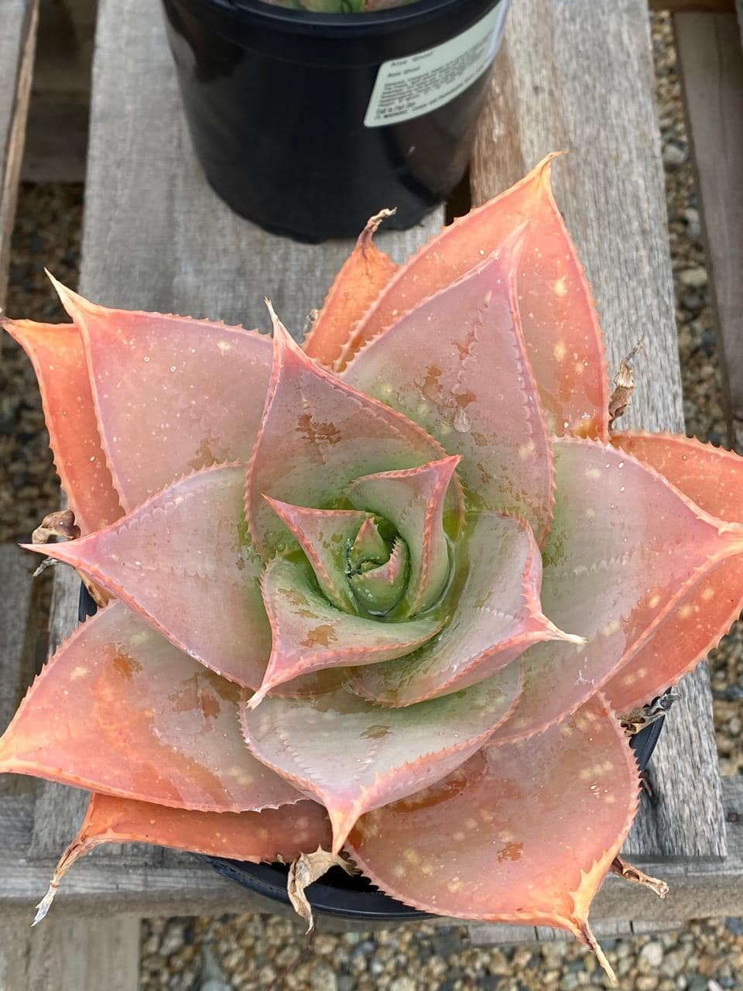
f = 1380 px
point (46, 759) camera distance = 388 mm
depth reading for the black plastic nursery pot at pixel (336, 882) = 455 mm
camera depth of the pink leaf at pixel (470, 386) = 401 mm
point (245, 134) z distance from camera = 556 mm
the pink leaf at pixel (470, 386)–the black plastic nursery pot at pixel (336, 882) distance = 173 mm
